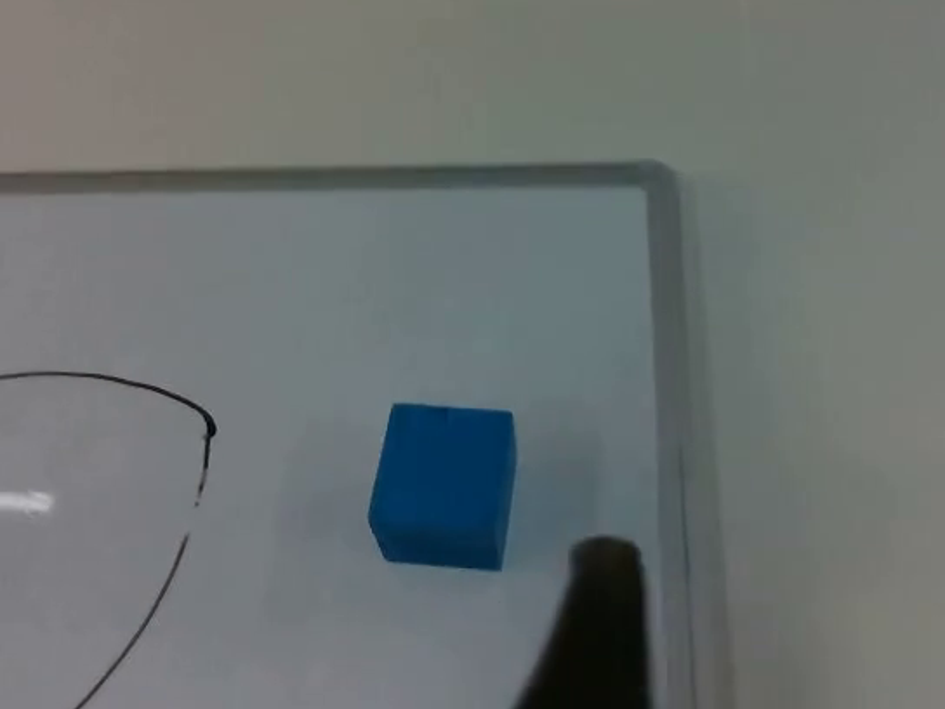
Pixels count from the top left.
[request] What's the actual width across the blue cube seen at (445,485)?
[reply] Roughly 53 millimetres
